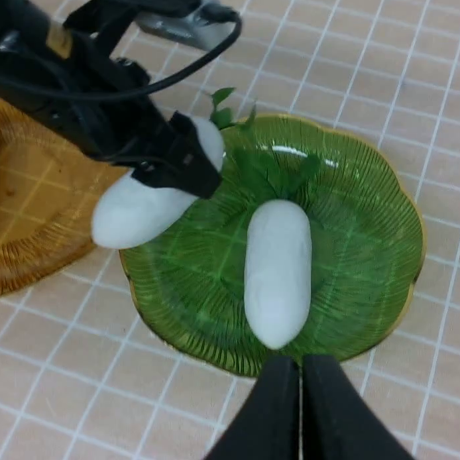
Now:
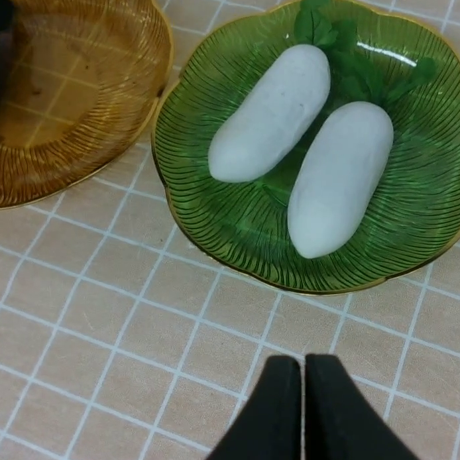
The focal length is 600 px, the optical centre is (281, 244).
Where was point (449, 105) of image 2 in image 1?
[386, 207]
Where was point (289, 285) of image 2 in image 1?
[244, 371]
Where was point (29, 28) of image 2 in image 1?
[6, 135]
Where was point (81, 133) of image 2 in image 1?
[52, 231]
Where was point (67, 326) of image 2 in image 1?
[31, 413]
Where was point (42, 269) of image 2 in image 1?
[8, 358]
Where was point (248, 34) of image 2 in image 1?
hidden
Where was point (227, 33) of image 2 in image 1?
hidden
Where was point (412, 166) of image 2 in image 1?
[355, 261]
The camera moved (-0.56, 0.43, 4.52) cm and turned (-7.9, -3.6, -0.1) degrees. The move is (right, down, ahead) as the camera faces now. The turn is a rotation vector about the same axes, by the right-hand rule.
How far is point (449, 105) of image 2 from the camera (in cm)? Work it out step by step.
Same point in image 1: (386, 207)
Lens distortion: small
Without the rotation = (386, 207) rotated by (7.9, 3.6, 0.1) degrees = (428, 122)
Shift in x = 428 - 449 = -21 px
Pixels from centre = 428 - 281 = 147 px
Depth = (focal length * move right - pixels from centre * move ahead) / shift = (600 * (-0.56) - 147 * 4.52) / (-21) = (-336 - 664.44) / (-21) = -1000.44 / (-21) = 47.6 cm
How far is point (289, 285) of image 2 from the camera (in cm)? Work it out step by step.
Same point in image 1: (244, 371)
Lens distortion: small
Without the rotation = (244, 371) rotated by (7.9, 3.6, 0.1) degrees = (282, 286)
Shift in x = 282 - 289 = -7 px, too small to triangulate
Depth by eye: about 41.8 cm
